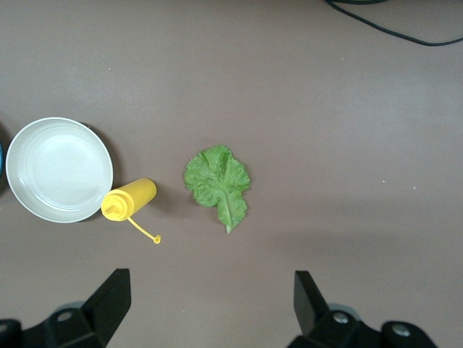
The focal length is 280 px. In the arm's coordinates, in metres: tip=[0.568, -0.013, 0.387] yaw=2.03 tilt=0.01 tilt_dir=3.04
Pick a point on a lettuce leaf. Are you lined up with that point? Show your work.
Lettuce leaf: at (215, 177)
Where the gripper would land: (225, 185)
Offset right in the picture ≈ -0.017 m
Offset up in the picture ≈ 0.014 m
Picture right, in the arm's axes = (cos(yaw), sin(yaw)) = (cos(2.03), sin(2.03)) = (-0.443, 0.896)
Picture up, in the arm's axes = (-sin(yaw), cos(yaw)) = (-0.896, -0.443)
Move = offset right * picture right + offset up * picture up = -0.017 * (-0.443, 0.896) + 0.014 * (-0.896, -0.443) = (-0.005, -0.021) m
Goal = tip + move = (0.568, -0.013) + (-0.005, -0.021) = (0.563, -0.034) m
Length of the move = sqrt((-0.005)^2 + (-0.021)^2) = 0.022 m
Lined up (within 0.02 m)? 0.022 >= 0.02, so no
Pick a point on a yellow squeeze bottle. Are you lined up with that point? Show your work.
Yellow squeeze bottle: at (124, 201)
Where the gripper would land: (225, 185)
Offset right in the picture ≈ -0.142 m
Offset up in the picture ≈ -0.001 m
Picture right, in the arm's axes = (cos(yaw), sin(yaw)) = (cos(2.03), sin(2.03)) = (-0.443, 0.896)
Picture up, in the arm's axes = (-sin(yaw), cos(yaw)) = (-0.896, -0.443)
Move = offset right * picture right + offset up * picture up = -0.142 * (-0.443, 0.896) + (-0.001) * (-0.896, -0.443) = (0.064, -0.127) m
Goal = tip + move = (0.568, -0.013) + (0.064, -0.127) = (0.632, -0.140) m
Length of the move = sqrt(0.064^2 + (-0.127)^2) = 0.142 m
Lined up (within 0.02 m)? 0.142 >= 0.02, so no
